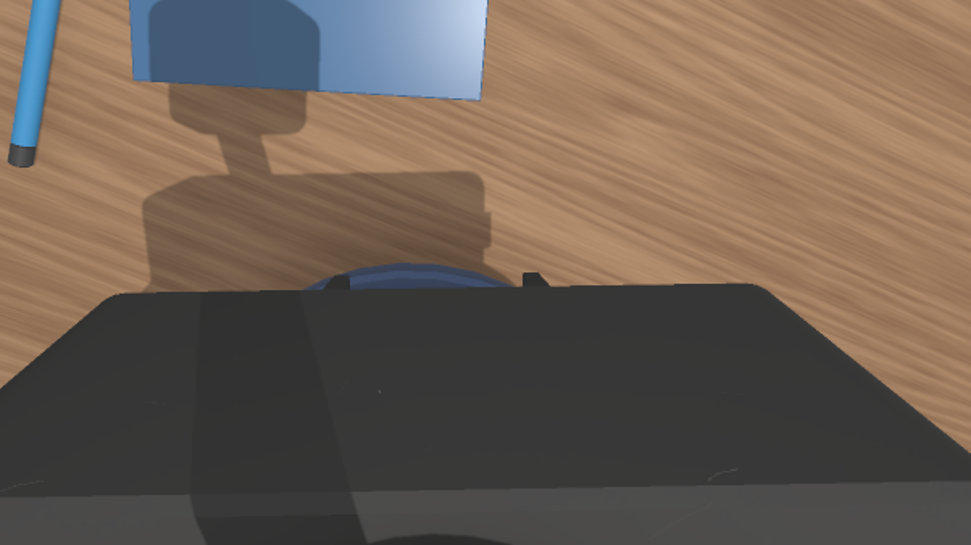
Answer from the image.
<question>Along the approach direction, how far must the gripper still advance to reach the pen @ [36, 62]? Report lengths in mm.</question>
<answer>about 126 mm</answer>
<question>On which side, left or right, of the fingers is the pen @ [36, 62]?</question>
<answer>left</answer>
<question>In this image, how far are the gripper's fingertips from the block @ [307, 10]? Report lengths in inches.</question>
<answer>about 4.3 in</answer>
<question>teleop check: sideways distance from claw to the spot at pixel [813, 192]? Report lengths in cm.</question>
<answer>right 18.8 cm</answer>
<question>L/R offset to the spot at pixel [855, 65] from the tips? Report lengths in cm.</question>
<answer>right 19.9 cm</answer>
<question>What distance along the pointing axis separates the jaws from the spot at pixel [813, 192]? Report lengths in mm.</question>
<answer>about 142 mm</answer>
